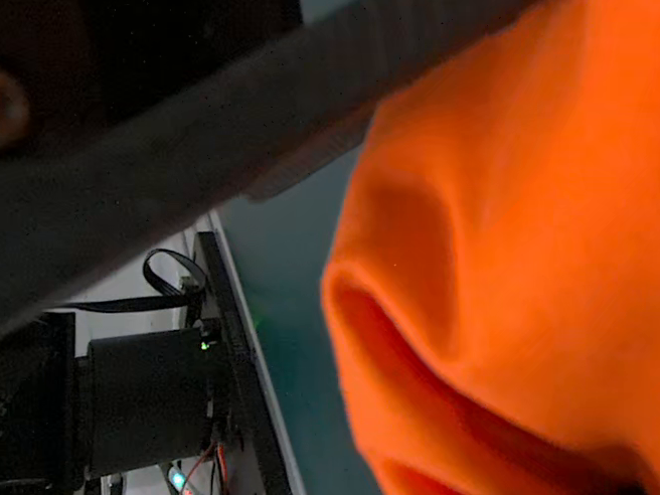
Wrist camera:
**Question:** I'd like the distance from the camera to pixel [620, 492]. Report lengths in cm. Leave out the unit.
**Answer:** 7.5

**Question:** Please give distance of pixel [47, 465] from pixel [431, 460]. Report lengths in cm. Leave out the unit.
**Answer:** 31.5

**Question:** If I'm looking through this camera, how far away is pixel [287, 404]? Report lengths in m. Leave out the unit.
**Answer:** 0.316

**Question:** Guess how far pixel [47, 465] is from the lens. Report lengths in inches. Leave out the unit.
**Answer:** 14.1

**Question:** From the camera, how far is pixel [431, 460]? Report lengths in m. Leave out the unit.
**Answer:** 0.077

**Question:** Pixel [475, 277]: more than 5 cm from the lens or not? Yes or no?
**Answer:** yes

